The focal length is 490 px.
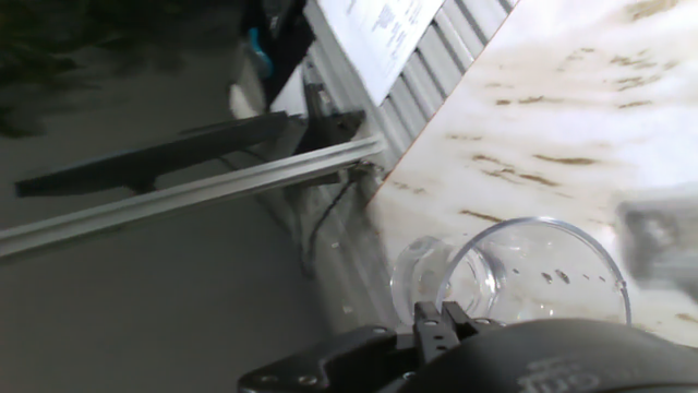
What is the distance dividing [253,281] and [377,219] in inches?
23.96

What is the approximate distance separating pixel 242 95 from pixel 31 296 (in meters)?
0.636

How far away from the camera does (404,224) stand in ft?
2.459

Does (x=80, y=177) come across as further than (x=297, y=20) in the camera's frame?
No

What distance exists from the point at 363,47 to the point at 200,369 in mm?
846

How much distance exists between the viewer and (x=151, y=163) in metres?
0.655

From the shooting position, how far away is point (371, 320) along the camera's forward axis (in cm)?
91.9

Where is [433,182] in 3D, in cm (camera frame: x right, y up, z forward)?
(10.5, 2.1, 66.6)

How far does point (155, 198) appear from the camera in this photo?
0.618 m

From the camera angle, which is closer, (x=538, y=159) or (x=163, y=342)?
(x=538, y=159)

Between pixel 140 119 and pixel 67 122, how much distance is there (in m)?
0.180

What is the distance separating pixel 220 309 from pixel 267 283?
140 millimetres

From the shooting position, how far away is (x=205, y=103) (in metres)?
1.520

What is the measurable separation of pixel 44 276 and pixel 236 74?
62.1 centimetres

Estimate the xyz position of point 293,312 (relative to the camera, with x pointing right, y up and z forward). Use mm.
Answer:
(-161, -296, 1280)

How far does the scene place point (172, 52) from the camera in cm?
151.5

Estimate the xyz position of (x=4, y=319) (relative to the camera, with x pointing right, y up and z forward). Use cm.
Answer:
(-73.5, -25.2, 103.1)

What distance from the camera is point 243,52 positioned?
1.070 meters

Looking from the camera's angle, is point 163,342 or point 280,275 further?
point 280,275

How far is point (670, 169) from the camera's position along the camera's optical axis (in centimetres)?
41.2

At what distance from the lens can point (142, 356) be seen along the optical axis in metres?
1.120

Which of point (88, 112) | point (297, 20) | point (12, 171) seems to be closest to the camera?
point (297, 20)

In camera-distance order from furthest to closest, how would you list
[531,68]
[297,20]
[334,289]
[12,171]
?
[12,171], [334,289], [297,20], [531,68]
